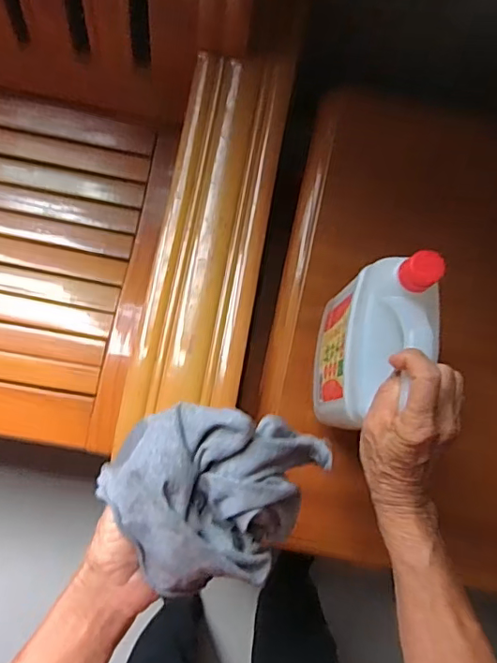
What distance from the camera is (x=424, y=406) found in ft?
1.218

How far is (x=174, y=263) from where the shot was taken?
593 mm

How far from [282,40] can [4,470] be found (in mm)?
1067

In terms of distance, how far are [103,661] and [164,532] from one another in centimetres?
9.1

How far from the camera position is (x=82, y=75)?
753 millimetres

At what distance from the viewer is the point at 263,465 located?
0.389 metres

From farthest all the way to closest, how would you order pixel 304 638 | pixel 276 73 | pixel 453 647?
1. pixel 304 638
2. pixel 276 73
3. pixel 453 647

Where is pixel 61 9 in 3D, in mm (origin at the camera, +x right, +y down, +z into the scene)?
(-236, -406, 674)

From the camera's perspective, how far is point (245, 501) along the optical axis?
1.240 feet

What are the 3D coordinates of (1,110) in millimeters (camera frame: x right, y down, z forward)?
(-400, -357, 864)

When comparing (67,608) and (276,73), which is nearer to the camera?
(67,608)

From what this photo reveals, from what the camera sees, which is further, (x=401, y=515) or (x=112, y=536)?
(x=401, y=515)

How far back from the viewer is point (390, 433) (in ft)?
1.309

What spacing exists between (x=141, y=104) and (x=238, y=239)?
313mm

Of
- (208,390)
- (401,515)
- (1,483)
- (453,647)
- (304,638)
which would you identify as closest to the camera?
(453,647)

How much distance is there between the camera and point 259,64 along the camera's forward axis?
62.6cm

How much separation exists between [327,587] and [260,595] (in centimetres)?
13.1

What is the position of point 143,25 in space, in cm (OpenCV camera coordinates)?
(-13.2, -38.4, 67.0)

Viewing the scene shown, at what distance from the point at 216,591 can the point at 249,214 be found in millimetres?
792

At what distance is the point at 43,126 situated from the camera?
87.0 centimetres

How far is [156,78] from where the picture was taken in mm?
730

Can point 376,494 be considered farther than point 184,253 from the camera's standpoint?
No

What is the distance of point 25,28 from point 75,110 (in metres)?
0.158
